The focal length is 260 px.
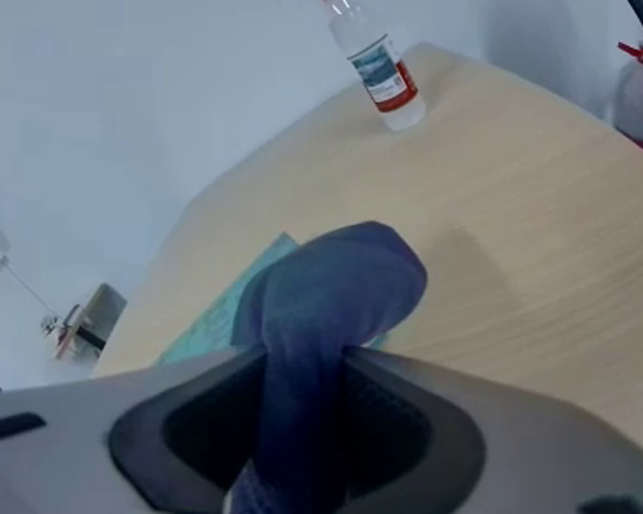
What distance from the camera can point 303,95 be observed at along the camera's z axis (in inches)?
27.16

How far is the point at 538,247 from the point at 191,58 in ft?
2.969

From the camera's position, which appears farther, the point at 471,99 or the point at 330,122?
the point at 330,122

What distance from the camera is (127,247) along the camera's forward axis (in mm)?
1232

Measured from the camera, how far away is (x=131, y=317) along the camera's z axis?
22.59 inches

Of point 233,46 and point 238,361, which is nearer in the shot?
point 238,361

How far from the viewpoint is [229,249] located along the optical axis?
18.15 inches

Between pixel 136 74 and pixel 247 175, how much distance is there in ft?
1.768

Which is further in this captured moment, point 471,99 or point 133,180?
point 133,180

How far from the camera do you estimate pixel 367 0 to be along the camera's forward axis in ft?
1.595

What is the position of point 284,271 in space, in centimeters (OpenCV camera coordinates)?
(-1.7, 0.7, 12.1)

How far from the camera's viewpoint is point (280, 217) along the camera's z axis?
0.416 metres

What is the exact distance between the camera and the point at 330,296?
0.108 m

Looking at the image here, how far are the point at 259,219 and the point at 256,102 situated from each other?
47.8 cm

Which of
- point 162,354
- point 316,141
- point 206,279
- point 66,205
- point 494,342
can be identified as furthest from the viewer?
point 66,205

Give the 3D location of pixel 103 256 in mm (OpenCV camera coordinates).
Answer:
(-1315, 32, 1312)

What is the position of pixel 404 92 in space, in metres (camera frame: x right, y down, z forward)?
(0.112, -0.210, 0.299)

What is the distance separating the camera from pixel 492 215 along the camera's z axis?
0.199 meters

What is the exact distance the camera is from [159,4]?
18.40 inches

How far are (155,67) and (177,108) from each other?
5.93 inches

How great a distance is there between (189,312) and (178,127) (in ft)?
2.292

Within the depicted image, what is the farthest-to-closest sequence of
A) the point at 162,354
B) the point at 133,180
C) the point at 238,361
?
the point at 133,180 > the point at 162,354 > the point at 238,361

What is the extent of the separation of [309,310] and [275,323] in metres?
0.014
